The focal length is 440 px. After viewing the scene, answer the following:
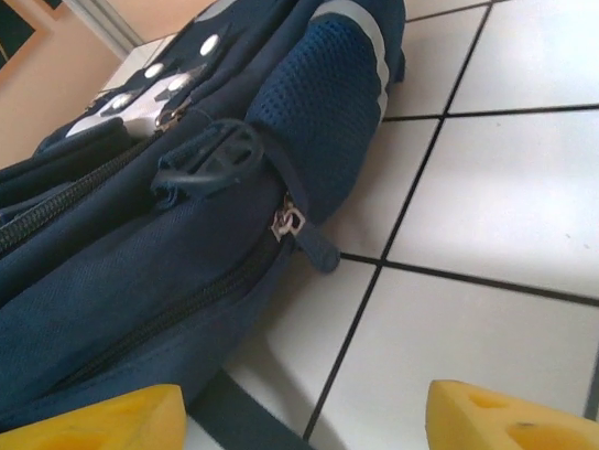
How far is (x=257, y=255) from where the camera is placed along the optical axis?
178 millimetres

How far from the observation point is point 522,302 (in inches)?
6.95

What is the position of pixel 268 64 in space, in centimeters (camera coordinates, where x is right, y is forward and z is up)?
(-1.4, 20.3, 7.3)

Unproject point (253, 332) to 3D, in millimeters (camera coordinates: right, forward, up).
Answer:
(-26, 244, -61)

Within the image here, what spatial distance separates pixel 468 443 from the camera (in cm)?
7.1

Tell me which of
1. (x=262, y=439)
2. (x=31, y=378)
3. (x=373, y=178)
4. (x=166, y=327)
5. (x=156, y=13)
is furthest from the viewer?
(x=156, y=13)

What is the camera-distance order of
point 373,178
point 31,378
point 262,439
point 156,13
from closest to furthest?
point 31,378, point 262,439, point 373,178, point 156,13

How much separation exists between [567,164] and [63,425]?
0.217m

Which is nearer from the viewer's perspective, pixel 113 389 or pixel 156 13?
pixel 113 389

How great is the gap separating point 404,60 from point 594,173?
0.472 feet

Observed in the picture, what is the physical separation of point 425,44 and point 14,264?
28.3 cm

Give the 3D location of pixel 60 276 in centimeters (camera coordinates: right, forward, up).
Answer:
(-7.8, 14.0, -1.7)

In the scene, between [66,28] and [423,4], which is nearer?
[423,4]

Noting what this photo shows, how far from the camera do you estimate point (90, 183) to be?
0.155 metres

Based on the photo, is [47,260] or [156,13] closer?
[47,260]

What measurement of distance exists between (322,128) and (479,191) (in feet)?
0.297

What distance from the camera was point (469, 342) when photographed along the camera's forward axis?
179 millimetres

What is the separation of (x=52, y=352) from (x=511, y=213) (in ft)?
0.640

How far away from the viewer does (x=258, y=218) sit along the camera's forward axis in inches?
6.86

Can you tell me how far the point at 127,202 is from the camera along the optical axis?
15.5 cm

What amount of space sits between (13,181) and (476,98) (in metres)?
0.240

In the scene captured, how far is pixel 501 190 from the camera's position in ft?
0.693

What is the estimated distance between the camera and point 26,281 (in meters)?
0.140
